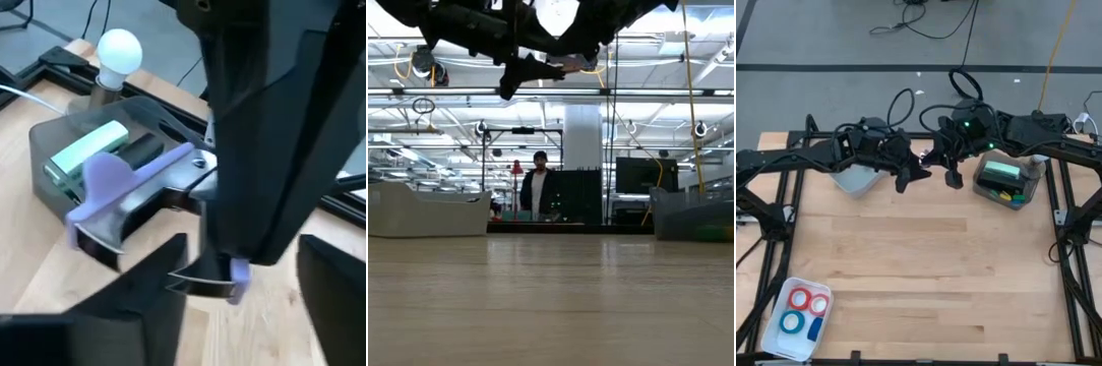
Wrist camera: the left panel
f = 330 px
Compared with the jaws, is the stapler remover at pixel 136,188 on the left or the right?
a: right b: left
b
